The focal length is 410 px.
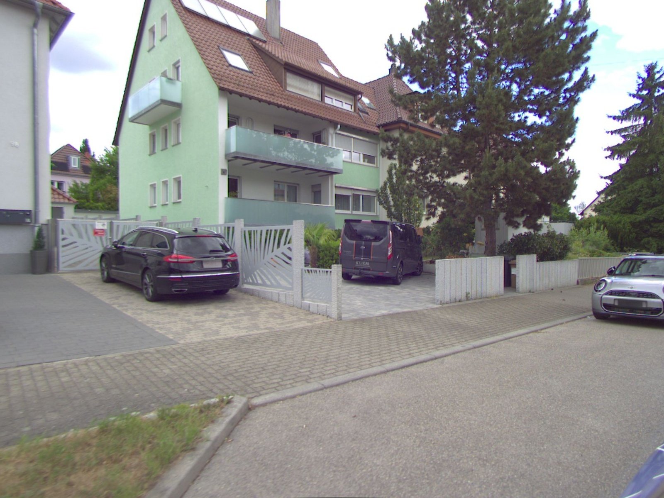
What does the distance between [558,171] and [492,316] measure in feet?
18.8

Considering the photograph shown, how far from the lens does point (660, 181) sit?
31.7 metres

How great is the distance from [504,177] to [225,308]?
29.9 feet

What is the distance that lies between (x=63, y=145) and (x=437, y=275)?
166ft

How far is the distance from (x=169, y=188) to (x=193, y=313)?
559 inches

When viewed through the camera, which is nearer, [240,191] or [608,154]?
[240,191]

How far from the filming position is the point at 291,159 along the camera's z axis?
18.2 meters

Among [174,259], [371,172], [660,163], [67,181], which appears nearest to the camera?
[174,259]

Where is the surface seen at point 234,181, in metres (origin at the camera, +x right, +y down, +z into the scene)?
(-4.75, -3.20, 20.21)

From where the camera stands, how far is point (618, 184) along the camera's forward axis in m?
35.1

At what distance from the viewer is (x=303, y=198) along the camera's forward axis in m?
21.8

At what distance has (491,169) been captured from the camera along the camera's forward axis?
12808mm

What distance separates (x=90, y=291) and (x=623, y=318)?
1191 centimetres

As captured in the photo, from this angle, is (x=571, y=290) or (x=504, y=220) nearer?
(x=571, y=290)

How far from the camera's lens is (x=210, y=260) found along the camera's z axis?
860 cm

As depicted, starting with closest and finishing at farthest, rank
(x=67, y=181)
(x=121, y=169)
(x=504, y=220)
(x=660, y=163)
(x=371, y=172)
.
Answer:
1. (x=504, y=220)
2. (x=371, y=172)
3. (x=121, y=169)
4. (x=660, y=163)
5. (x=67, y=181)

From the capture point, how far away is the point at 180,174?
63.6ft

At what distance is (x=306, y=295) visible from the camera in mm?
10360

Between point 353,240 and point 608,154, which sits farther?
point 608,154

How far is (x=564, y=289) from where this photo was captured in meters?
13.7

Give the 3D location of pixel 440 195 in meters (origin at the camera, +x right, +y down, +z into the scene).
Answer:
(3.97, -1.89, 14.95)

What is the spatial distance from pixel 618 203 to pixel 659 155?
4628 mm

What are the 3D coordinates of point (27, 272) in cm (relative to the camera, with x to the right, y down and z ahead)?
(-846, 61, 1163)
